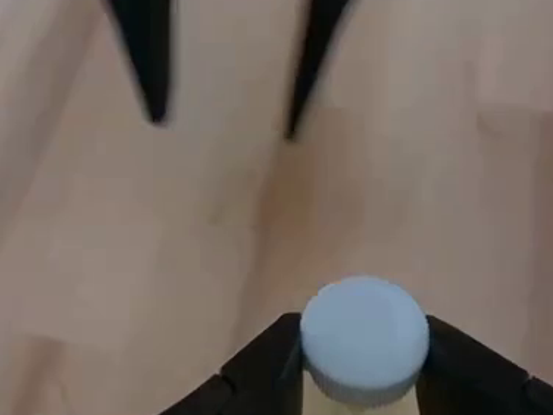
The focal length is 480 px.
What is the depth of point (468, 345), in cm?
8.8
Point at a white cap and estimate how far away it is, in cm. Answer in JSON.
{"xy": [362, 339], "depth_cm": 9.5}
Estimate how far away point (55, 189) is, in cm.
22.3
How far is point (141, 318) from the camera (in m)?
0.205
